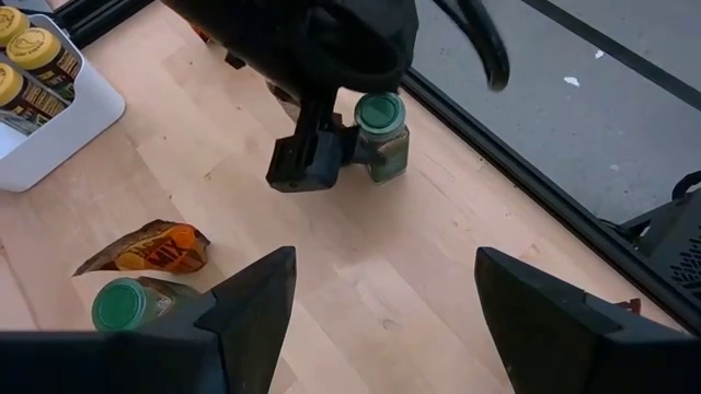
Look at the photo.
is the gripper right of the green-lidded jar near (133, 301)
Yes
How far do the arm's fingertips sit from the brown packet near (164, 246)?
30.3 cm
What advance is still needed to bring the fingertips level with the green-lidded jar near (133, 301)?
13.2 cm
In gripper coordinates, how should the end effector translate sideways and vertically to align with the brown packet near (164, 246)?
Left 19.2 cm, down 10.9 cm
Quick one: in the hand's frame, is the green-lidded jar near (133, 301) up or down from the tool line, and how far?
Down 11.6 cm
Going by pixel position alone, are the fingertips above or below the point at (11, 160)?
Below
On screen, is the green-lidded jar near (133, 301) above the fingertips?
No
